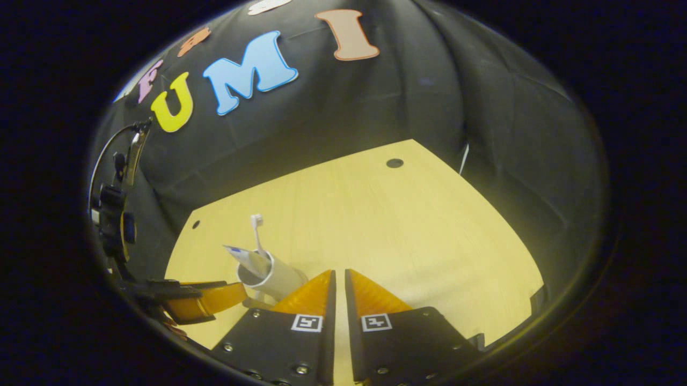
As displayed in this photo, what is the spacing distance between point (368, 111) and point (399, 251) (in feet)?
1.624

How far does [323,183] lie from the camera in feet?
1.772

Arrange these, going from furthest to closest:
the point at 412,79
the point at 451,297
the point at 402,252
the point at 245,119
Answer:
the point at 245,119, the point at 412,79, the point at 402,252, the point at 451,297

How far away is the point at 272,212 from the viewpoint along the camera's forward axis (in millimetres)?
495

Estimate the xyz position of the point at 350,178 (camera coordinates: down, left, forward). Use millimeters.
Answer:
(-65, -20, 521)

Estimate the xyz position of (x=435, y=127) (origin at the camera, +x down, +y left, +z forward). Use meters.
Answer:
(-0.302, -0.344, 0.539)

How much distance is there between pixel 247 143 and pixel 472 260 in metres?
0.764

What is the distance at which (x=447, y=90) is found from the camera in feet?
1.389

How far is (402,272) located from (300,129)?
0.556m

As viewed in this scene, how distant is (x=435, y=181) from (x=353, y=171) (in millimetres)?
256

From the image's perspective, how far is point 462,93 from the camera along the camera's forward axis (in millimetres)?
415

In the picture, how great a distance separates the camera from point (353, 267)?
290mm

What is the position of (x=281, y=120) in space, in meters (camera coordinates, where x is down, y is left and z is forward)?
(-0.297, 0.215, 0.509)

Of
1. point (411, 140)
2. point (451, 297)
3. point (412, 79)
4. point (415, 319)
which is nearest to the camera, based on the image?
point (415, 319)

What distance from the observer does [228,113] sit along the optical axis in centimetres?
46.4

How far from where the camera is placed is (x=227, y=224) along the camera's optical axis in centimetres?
50.5

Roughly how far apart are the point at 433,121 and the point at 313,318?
2.281 ft

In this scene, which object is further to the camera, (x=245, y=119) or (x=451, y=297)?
(x=245, y=119)

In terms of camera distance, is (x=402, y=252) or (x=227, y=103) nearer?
(x=402, y=252)

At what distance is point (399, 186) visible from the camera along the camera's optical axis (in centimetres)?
43.0

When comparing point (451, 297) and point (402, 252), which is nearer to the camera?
point (451, 297)

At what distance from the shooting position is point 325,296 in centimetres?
9.8

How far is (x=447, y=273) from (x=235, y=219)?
627 mm
